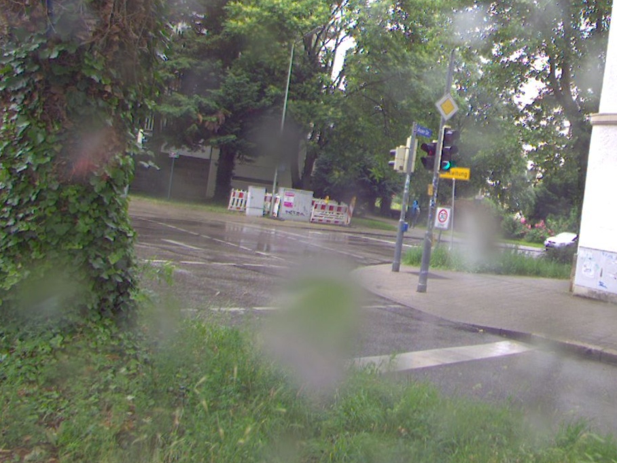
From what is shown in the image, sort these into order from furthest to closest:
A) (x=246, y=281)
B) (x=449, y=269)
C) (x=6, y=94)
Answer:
1. (x=6, y=94)
2. (x=449, y=269)
3. (x=246, y=281)

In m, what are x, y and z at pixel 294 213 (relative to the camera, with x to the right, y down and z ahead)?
(-0.58, -0.90, 33.90)

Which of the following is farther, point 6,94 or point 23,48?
point 6,94

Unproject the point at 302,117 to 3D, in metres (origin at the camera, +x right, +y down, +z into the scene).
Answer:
(-0.23, -5.62, 34.92)

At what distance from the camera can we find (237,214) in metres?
32.9

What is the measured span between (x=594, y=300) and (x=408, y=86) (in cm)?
2296

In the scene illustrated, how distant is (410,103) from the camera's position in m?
34.4

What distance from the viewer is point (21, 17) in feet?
108

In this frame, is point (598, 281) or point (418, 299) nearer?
point (418, 299)

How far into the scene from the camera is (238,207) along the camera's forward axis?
33039 mm

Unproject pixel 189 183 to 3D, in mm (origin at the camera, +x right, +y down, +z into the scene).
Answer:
(-8302, -3339, 50422)

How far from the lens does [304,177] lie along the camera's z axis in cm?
4100

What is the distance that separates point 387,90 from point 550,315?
112ft

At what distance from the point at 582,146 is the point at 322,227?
14.7m

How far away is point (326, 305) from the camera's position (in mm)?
10225

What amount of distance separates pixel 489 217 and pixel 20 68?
3463 centimetres

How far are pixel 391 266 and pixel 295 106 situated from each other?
18.4m

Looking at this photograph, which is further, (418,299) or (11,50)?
(11,50)

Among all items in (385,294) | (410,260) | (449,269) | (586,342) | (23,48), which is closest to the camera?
(586,342)

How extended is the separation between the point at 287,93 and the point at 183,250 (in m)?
19.9

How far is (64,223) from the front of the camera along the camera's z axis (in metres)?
4.55

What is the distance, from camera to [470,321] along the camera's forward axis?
34.0 ft

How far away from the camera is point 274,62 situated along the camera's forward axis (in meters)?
33.6
